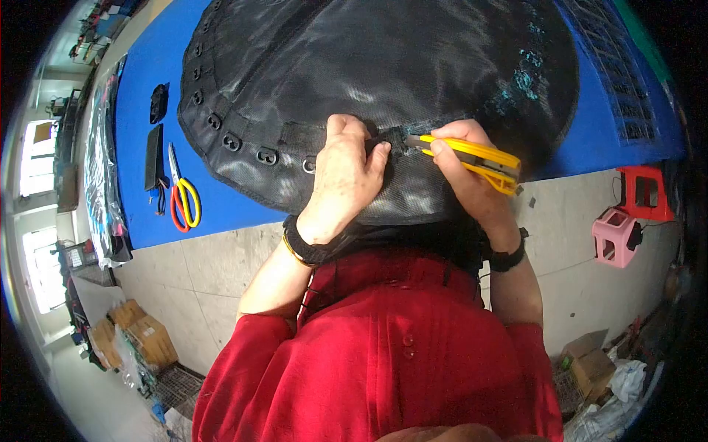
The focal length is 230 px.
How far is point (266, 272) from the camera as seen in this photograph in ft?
0.93

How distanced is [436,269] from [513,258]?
139mm

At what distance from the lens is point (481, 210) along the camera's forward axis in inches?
8.97

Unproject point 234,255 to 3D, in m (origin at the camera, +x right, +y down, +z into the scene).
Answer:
(-0.729, 0.249, 1.268)

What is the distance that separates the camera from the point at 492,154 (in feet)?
0.61

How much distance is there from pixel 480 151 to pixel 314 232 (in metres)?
0.20

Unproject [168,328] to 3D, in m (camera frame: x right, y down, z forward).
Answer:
(-2.002, 1.235, 1.639)

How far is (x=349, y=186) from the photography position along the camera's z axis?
24.2 centimetres

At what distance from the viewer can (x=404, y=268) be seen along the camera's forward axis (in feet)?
1.20

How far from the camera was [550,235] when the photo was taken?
0.84 m

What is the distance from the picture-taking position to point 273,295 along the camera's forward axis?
0.28 m

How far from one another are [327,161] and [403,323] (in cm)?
18.9

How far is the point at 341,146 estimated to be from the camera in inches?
9.47

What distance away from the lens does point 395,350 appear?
0.565 feet

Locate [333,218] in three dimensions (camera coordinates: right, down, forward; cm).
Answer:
(-2.0, 0.3, 24.8)

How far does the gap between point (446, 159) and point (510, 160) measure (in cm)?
7.2
